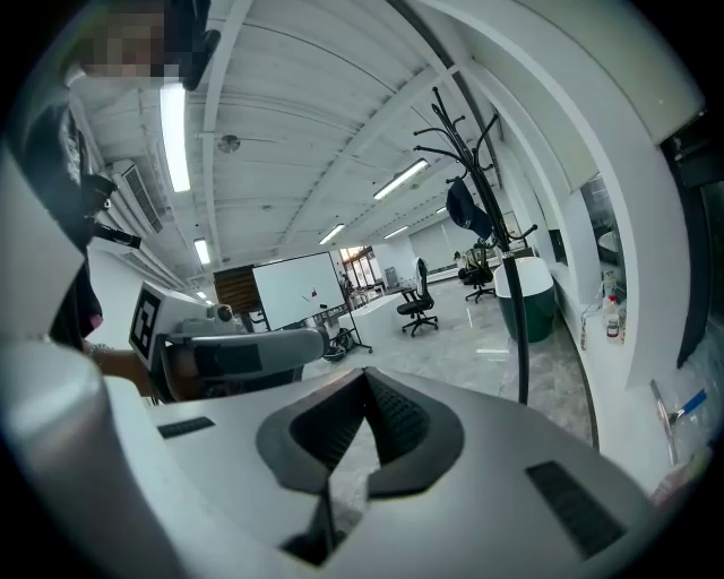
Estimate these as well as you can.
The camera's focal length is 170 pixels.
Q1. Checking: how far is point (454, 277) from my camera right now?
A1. 4.8 m

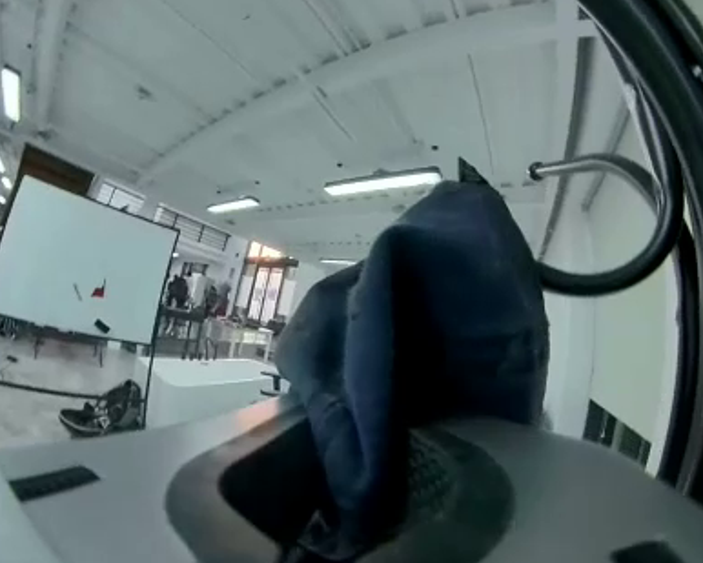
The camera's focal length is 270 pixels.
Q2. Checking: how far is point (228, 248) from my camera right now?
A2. 5.6 m

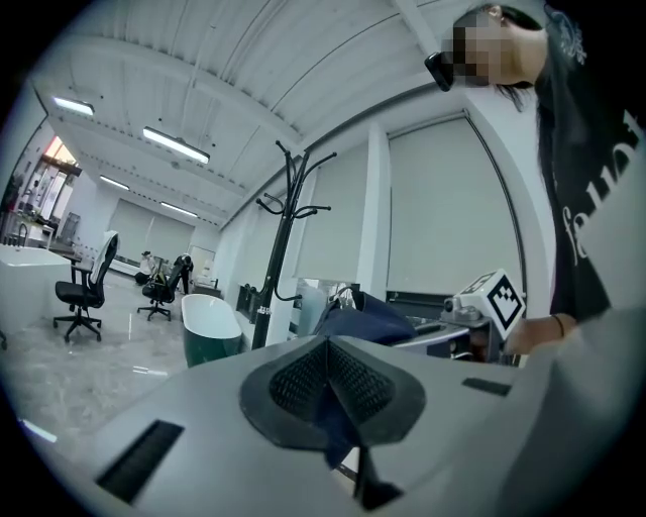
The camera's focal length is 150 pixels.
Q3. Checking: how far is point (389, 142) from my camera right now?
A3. 1.2 m

